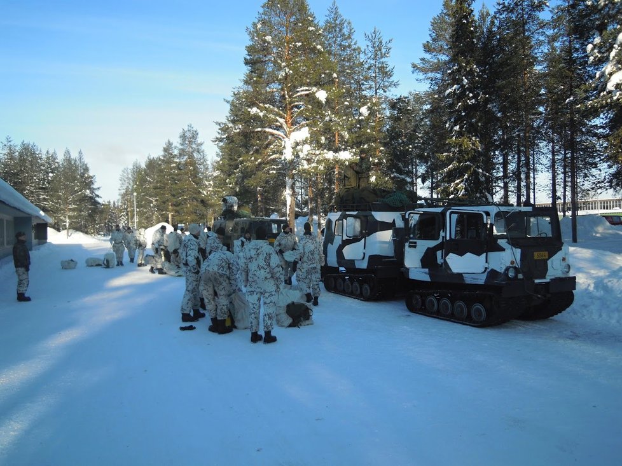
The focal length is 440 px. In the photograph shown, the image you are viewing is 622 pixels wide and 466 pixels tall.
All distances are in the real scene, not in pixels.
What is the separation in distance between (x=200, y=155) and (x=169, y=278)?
55.1 meters

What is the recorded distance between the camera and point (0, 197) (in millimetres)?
12492

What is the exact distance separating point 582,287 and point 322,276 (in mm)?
6891

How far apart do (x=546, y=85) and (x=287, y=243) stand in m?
18.5

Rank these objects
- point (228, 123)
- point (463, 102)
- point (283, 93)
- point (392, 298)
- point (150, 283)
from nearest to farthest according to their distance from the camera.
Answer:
1. point (392, 298)
2. point (150, 283)
3. point (463, 102)
4. point (283, 93)
5. point (228, 123)

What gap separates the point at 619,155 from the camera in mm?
15492

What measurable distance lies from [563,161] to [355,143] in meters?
13.6

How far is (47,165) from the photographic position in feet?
235

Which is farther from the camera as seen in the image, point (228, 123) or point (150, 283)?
point (228, 123)

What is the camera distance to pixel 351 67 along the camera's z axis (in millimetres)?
34062

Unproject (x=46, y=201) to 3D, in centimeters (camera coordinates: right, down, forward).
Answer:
(-3698, -435, 6084)

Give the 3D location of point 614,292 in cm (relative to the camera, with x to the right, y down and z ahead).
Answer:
(658, 130, 945)

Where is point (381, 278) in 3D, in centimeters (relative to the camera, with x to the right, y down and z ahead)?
(180, 116, 1116)

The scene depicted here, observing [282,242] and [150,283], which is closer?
[282,242]

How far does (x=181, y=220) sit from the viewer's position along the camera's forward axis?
50375mm

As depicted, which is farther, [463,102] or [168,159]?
[168,159]

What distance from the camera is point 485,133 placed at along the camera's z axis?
74.7ft

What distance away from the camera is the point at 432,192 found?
35.4 metres

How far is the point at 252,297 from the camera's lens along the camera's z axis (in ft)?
23.6

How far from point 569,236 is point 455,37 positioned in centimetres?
1658

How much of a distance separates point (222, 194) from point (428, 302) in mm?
34976

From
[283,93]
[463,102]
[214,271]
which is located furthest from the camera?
[283,93]

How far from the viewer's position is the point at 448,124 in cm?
2314
